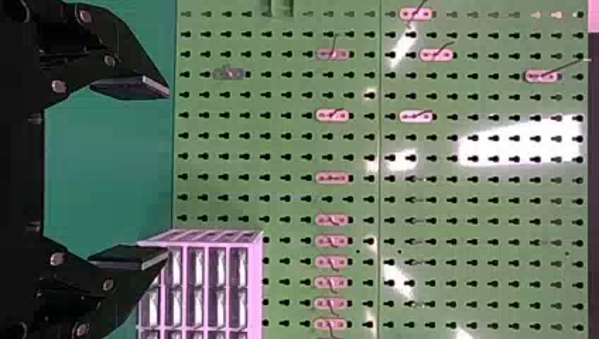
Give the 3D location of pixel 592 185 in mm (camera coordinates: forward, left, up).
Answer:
(806, -783, -38)

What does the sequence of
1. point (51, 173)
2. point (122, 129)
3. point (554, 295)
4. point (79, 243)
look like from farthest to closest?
point (554, 295)
point (122, 129)
point (79, 243)
point (51, 173)

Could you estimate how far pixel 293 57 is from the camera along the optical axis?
732 millimetres

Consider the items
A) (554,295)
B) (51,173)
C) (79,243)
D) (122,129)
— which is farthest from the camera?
(554,295)

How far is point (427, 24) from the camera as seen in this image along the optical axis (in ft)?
2.389

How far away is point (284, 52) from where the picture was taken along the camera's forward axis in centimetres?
76.3

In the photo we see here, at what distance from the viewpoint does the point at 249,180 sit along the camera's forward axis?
2.392ft

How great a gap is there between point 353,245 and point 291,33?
1.789 ft

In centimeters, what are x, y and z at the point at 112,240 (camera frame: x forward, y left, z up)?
(49.7, 30.6, -11.4)

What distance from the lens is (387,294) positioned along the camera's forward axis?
2.366ft

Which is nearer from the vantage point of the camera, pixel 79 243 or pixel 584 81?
pixel 79 243

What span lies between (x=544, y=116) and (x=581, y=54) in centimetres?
17.9

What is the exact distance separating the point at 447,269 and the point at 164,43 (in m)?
0.833

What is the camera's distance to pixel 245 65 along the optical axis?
2.409ft

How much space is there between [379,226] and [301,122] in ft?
1.017

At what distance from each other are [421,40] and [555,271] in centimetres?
63.7

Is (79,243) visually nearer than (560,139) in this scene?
Yes

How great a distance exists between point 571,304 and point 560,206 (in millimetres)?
231

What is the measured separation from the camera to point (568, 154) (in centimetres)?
71.9

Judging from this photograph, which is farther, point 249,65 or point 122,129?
point 249,65

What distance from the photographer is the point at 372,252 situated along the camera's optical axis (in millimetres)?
723

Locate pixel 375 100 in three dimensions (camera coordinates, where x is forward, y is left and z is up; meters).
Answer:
(0.727, -0.182, 0.169)

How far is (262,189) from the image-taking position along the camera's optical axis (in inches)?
28.68
